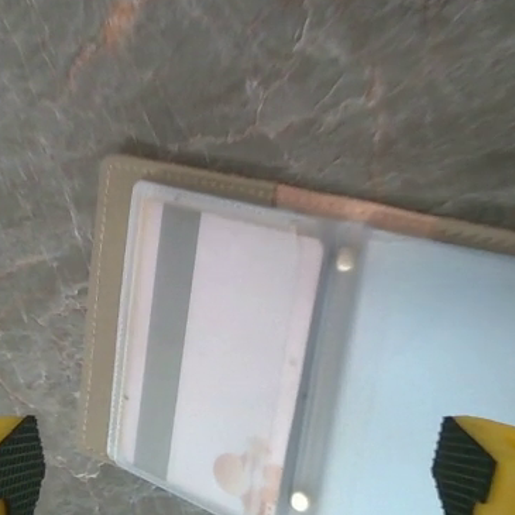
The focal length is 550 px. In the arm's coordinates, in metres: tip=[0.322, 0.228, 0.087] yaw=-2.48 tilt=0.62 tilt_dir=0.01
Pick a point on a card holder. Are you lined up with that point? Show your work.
Card holder: pixel (484, 366)
Going straight down, the gripper lands at: (346, 351)
Offset right in the image ~ 0.033 m
Offset up in the image ~ 0.001 m
Image right, in the arm's axes = (cos(yaw), sin(yaw)) = (cos(-2.48), sin(-2.48)) = (-0.789, -0.614)
Image up, in the arm's axes = (-sin(yaw), cos(yaw)) = (0.614, -0.789)
Move = offset right * image right + offset up * image up = 0.033 * (-0.789, -0.614) + 0.001 * (0.614, -0.789) = (-0.025, -0.021) m
Goal = tip + move = (0.322, 0.228) + (-0.025, -0.021) = (0.297, 0.207) m
Length of the move = sqrt((-0.025)**2 + (-0.021)**2) = 0.033 m
Lined up (within 0.02 m)? 0.033 >= 0.02, so no
